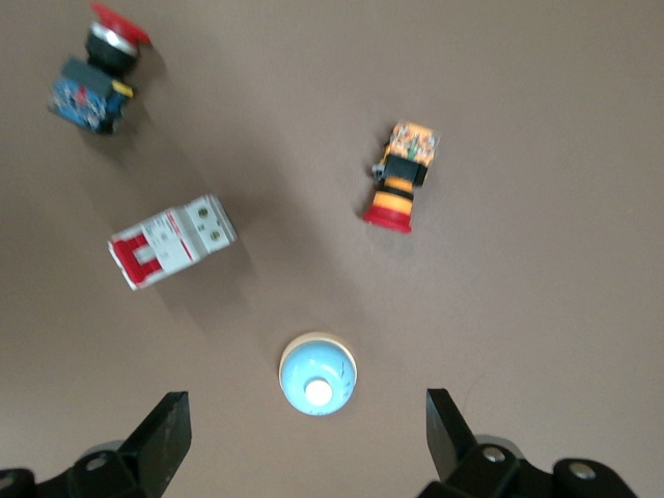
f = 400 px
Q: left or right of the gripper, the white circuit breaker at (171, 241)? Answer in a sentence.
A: The side of the gripper that the white circuit breaker at (171, 241) is on is the left.
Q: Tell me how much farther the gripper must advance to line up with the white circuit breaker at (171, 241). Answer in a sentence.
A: Along the tool axis, the white circuit breaker at (171, 241) sits beyond the tool tip by 9.7 centimetres.
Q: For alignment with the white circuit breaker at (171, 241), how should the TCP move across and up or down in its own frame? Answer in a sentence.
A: The sideways and vertical offset from the gripper's axis to the white circuit breaker at (171, 241) is 9.1 centimetres left and 5.5 centimetres up.
